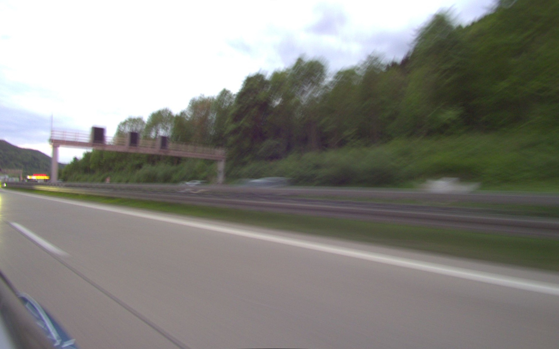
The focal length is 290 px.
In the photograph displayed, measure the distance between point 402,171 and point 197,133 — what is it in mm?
45495

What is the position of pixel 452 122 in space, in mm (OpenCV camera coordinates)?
(23360, -6592, 38203)

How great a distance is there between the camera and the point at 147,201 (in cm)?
1530

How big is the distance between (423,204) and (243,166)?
44.5 metres

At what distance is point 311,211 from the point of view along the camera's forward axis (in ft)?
26.1

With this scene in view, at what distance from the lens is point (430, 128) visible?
37.9 meters

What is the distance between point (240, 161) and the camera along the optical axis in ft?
173

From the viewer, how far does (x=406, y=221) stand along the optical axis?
6.33 metres

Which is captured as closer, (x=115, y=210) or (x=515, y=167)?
(x=115, y=210)

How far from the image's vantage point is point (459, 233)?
6.12m

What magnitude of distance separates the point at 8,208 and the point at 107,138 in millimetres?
23383

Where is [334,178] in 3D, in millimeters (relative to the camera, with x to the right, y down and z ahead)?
(7517, 579, 37037)

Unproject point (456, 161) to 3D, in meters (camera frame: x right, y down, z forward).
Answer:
(18.04, -1.15, 28.95)

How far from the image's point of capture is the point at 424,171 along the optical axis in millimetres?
31388

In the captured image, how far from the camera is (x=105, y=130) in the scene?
3558 cm

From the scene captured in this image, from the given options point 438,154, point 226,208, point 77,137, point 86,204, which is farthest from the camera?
point 77,137

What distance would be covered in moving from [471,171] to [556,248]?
26796 millimetres

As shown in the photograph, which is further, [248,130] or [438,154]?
[248,130]

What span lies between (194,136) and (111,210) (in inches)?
2436

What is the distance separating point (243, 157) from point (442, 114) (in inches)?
1244

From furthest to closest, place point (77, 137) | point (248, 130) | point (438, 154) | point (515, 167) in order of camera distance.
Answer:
1. point (248, 130)
2. point (77, 137)
3. point (438, 154)
4. point (515, 167)

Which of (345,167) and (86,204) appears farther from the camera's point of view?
(345,167)

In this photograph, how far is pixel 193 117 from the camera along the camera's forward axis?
67.1 metres
